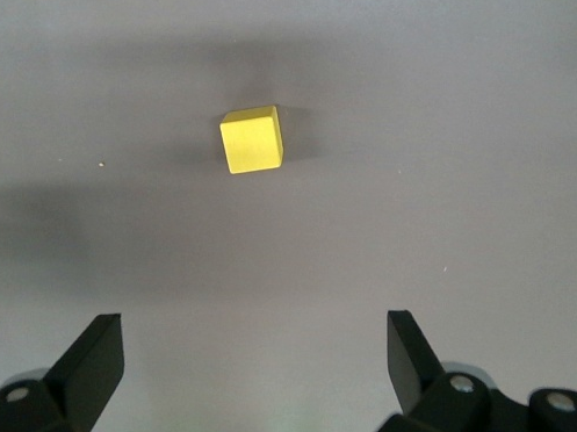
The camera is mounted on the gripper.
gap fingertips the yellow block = 10.3 inches
